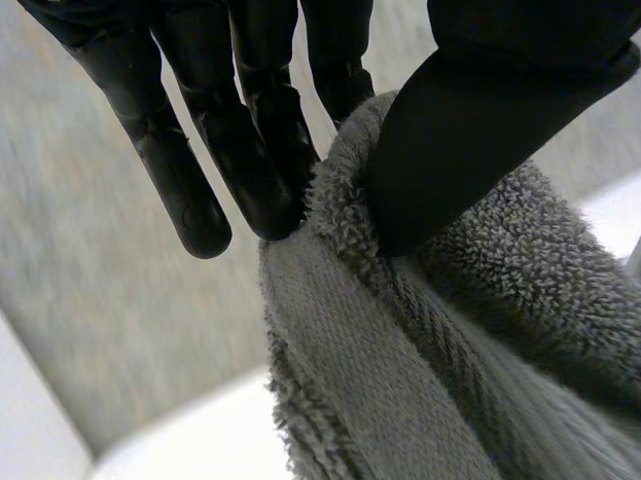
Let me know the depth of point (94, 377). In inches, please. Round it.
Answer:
The depth is 24 inches.
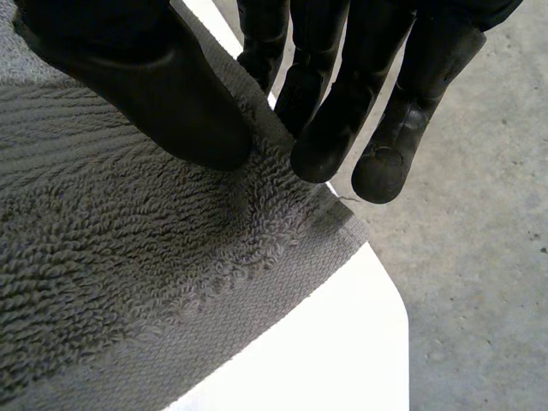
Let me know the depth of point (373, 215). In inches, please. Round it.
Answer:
The depth is 21 inches.
